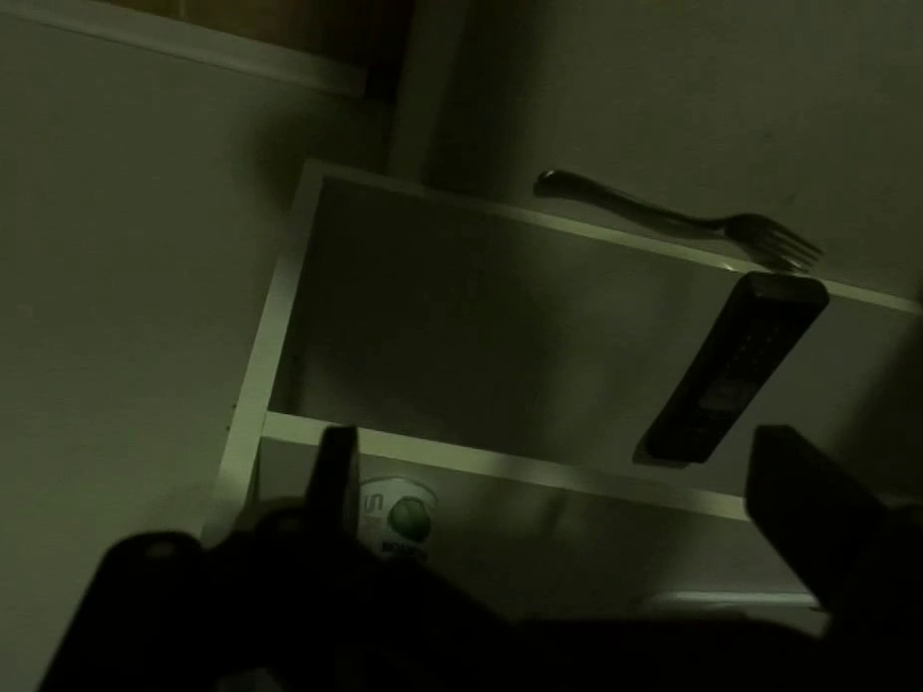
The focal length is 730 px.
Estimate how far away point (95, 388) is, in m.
0.732
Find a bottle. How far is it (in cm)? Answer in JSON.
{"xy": [405, 516], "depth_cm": 35.8}
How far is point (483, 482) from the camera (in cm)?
33.3
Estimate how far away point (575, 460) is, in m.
0.634
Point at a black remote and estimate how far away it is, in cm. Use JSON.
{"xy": [736, 368], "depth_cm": 50.8}
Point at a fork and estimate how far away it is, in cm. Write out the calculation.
Location: (672, 217)
Edges: (543, 172), (819, 259)
Apparent size = sqrt((819 - 543)^2 + (259 - 172)^2) = 289 px
True size: about 18.9 cm
Distance from the camera = focal length * true size / apparent size = 730 * 18.9 / 289 = 47.7 cm
